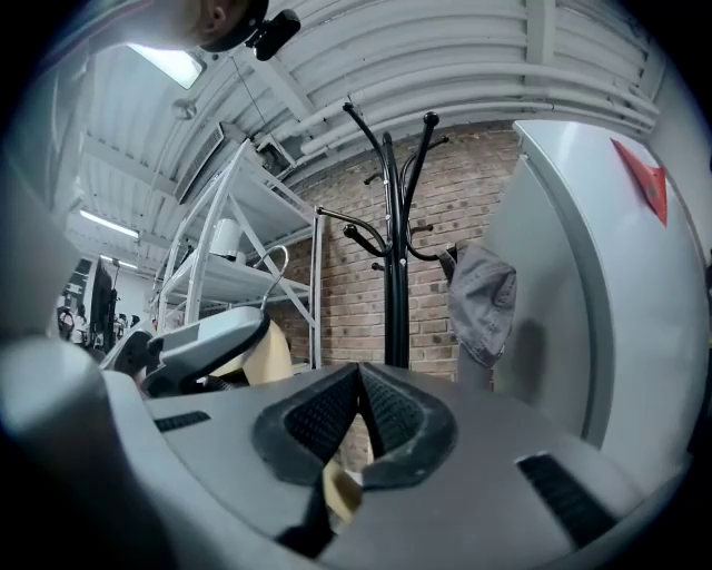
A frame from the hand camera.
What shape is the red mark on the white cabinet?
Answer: It is roughly triangular.
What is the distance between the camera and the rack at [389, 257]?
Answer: about 33 centimeters
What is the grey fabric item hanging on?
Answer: The black coat stand
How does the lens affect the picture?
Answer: Fisheye distortion with dark corners
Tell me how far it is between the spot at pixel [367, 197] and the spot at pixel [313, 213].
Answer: about 37 centimeters
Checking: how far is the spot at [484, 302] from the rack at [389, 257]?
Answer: about 19 centimeters
